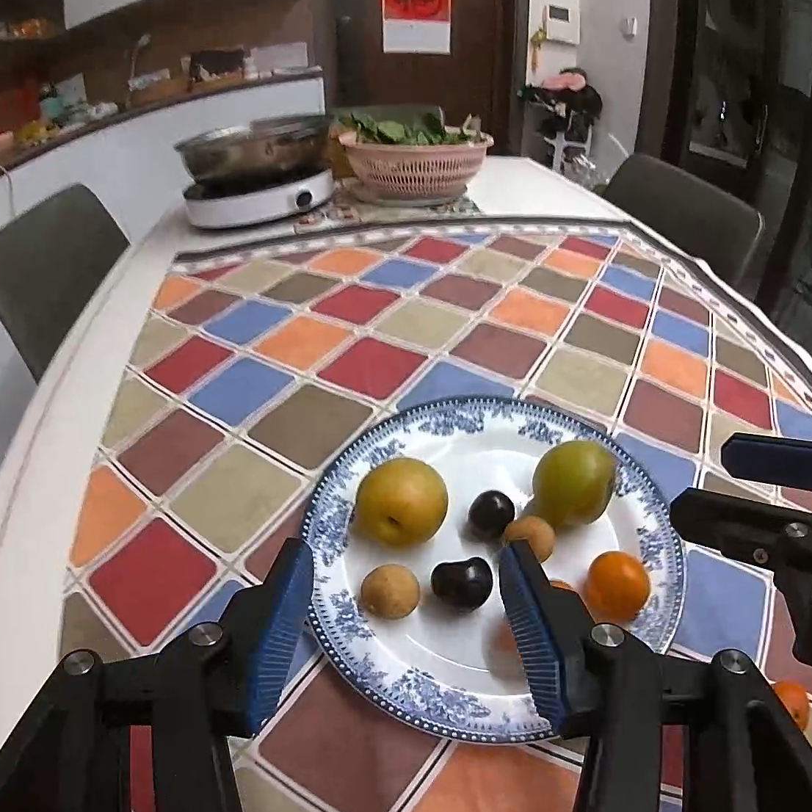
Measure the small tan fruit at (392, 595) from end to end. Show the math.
Physical span ≈ 2.7 cm
Opposite edges: (369, 572), (410, 613)
Span in the image = √((410 − 369)² + (613 − 572)²) = 58 px
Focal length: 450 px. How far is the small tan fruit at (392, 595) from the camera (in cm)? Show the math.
Distance = focal length × physical span ÷ span in the image = 450 × 2.7 ÷ 58 = 20.9 cm
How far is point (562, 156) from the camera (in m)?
1.712
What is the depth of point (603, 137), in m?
1.607
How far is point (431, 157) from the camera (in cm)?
55.2
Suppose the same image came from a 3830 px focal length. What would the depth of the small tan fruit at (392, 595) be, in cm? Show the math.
Distance = focal length × physical span ÷ span in the image = 3830 × 2.7 ÷ 58 = 178.3 cm
